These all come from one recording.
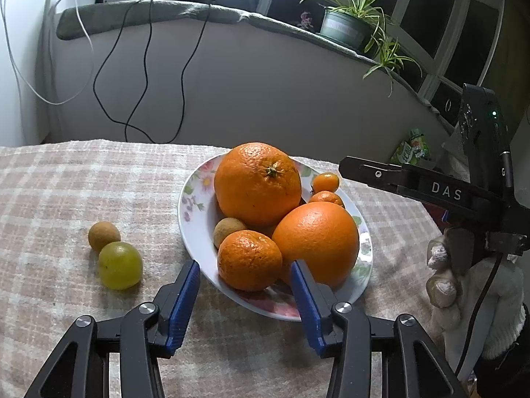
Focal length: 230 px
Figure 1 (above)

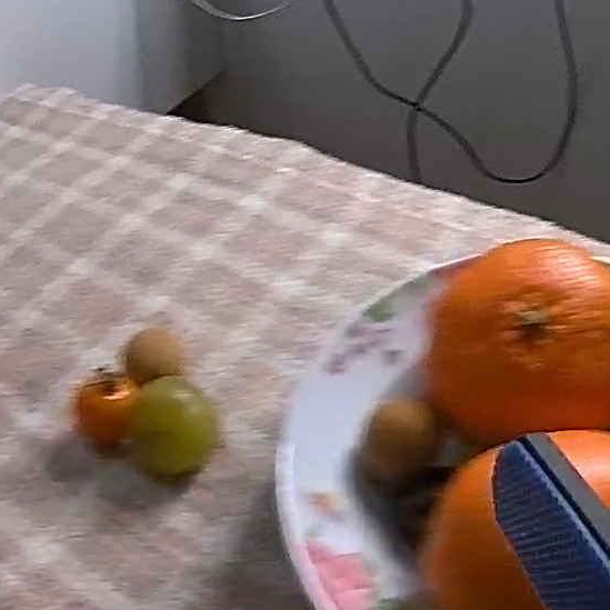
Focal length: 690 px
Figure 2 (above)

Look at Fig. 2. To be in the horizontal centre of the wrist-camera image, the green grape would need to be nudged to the right.
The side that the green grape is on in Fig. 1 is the left.
